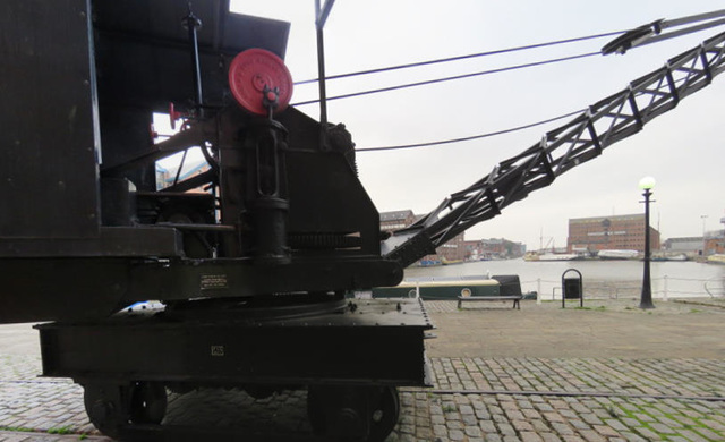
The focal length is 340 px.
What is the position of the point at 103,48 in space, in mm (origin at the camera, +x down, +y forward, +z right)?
(-1775, 3498, -2660)

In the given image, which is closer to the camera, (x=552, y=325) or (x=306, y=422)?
(x=306, y=422)

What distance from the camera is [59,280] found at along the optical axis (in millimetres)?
2129

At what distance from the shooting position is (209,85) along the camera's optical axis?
402cm

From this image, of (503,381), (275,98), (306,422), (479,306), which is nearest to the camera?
(275,98)

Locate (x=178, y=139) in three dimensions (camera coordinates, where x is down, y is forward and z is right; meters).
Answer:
(-0.63, 2.63, -1.42)

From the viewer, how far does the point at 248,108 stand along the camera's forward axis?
2.53 m

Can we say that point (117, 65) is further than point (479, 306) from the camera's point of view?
No

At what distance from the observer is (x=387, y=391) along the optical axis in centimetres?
296

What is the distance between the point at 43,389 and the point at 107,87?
418cm

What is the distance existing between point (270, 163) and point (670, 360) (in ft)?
22.2

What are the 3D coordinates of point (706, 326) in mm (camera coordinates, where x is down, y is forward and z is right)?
(2385, 7664, 7741)

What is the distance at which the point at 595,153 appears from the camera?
17.5 ft

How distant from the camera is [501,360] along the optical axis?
5.49m

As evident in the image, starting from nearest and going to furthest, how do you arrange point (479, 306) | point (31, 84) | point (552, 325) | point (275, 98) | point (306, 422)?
point (31, 84)
point (275, 98)
point (306, 422)
point (552, 325)
point (479, 306)

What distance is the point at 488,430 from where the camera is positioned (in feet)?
11.2

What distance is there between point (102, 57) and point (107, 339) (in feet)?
9.46

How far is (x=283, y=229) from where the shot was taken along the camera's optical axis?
2.70m

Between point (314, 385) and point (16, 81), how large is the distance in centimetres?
275

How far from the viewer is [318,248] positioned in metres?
3.00

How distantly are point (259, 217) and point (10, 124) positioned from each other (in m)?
1.43

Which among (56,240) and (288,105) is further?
(288,105)

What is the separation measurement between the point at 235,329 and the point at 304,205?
3.74ft
